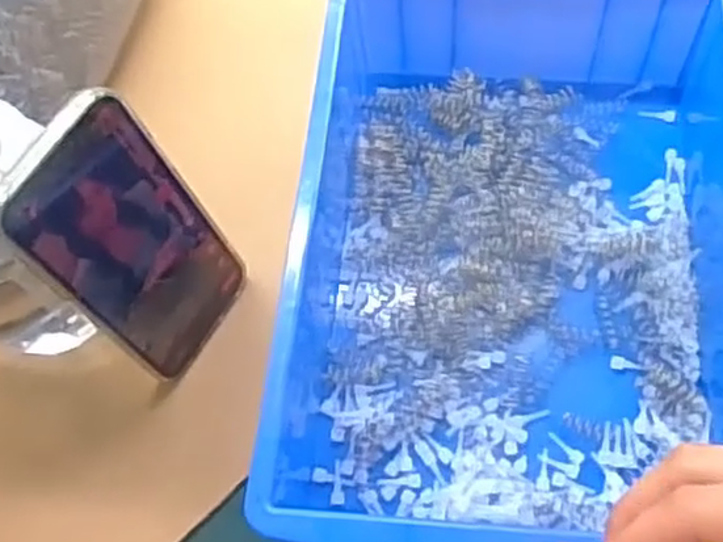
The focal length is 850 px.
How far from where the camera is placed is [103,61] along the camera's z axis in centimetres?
50.6

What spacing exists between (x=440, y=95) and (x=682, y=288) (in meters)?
0.170

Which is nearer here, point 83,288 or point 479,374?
point 83,288

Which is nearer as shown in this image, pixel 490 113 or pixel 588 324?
pixel 588 324

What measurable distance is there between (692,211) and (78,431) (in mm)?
332

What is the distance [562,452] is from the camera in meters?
0.394

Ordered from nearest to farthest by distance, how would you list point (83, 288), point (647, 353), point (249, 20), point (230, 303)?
point (83, 288)
point (647, 353)
point (230, 303)
point (249, 20)

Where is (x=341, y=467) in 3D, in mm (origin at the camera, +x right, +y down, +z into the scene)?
(-9, 92, 399)

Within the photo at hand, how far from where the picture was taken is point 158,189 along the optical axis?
38.1 cm

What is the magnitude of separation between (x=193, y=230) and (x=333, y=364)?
94mm

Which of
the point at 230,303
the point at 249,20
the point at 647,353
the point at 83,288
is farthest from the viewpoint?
the point at 249,20

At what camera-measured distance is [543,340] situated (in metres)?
0.417

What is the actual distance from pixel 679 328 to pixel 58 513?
308mm

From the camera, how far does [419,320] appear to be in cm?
42.6

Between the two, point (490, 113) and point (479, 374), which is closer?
point (479, 374)

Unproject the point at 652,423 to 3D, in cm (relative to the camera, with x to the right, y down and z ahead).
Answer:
(13.8, 7.2, 39.2)

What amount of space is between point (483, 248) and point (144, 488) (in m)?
0.202

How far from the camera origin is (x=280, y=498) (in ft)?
1.301

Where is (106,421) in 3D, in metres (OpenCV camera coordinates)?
(-0.125, 0.074, 0.429)

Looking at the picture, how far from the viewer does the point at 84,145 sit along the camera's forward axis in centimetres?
34.0

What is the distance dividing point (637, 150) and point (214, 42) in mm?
266

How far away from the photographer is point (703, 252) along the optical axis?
1.382ft

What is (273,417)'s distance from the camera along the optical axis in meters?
0.337
